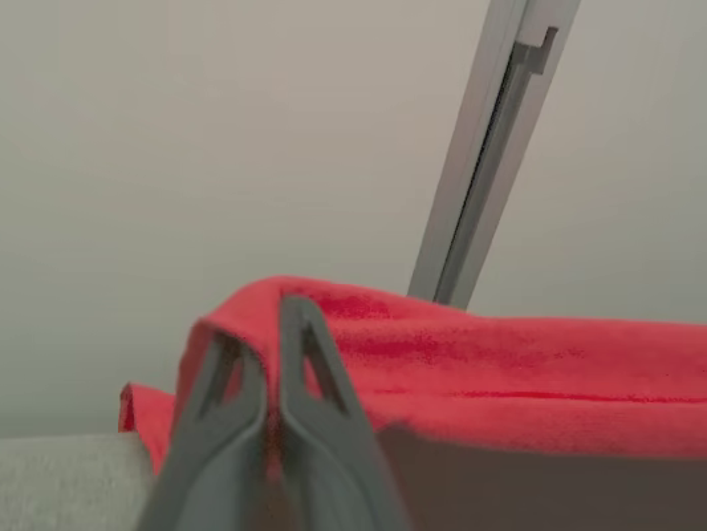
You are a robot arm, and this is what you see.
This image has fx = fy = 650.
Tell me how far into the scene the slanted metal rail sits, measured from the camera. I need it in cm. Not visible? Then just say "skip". Approximately 50.5cm.
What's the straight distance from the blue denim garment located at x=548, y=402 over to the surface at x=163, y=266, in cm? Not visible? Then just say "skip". skip
